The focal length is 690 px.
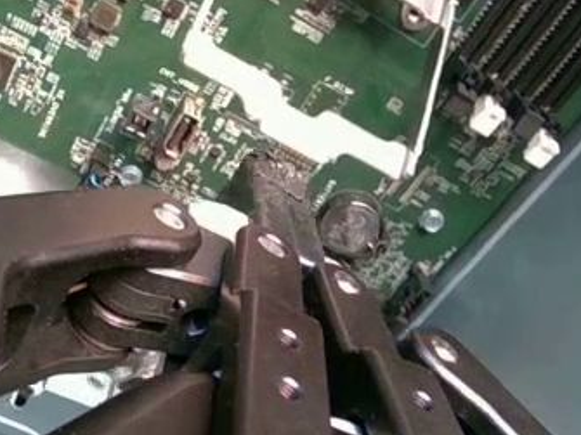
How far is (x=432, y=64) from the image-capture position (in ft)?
0.669

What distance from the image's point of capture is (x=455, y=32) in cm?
20.5

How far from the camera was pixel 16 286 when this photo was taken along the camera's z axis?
83 mm

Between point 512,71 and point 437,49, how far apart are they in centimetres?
2.4

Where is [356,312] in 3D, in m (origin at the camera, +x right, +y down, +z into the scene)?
(0.011, 0.016, 0.120)

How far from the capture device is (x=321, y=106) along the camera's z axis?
21.4 centimetres

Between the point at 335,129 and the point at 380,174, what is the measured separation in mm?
71

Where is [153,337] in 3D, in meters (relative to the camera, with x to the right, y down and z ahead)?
(-0.022, 0.020, 0.110)

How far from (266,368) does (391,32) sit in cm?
14.3

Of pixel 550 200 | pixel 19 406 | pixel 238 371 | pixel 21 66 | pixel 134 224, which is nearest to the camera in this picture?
pixel 238 371

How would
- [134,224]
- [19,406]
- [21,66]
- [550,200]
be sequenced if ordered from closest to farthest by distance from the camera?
1. [134,224]
2. [19,406]
3. [21,66]
4. [550,200]

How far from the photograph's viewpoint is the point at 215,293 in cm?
11.3

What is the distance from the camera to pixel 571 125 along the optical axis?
0.223 m

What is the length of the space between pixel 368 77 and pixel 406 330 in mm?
94

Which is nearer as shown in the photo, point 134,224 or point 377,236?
point 134,224

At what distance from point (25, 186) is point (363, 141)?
132mm

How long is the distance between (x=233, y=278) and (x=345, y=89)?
117 millimetres

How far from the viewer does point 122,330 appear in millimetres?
107

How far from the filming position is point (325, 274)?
12.8 cm

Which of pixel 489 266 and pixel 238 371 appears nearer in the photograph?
pixel 238 371

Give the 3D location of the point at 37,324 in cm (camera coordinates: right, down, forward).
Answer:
(-3.7, 1.6, 9.7)

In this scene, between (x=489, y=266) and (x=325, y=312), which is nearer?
(x=325, y=312)

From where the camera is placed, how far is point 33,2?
0.190 m
